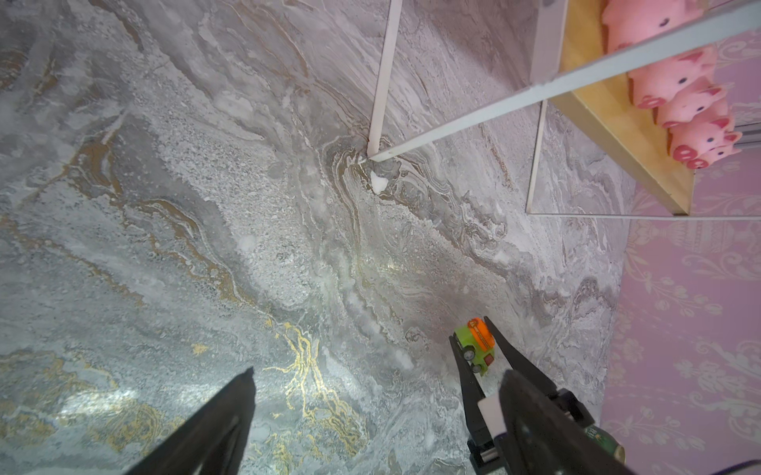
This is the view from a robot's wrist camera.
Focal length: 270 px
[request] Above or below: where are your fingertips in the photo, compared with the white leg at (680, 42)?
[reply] below
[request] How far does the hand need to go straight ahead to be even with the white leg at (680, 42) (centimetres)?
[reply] around 4.0 centimetres
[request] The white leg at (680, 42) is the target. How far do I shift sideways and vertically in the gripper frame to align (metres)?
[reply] right 0.097 metres and up 0.101 metres
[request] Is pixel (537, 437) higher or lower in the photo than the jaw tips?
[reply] lower
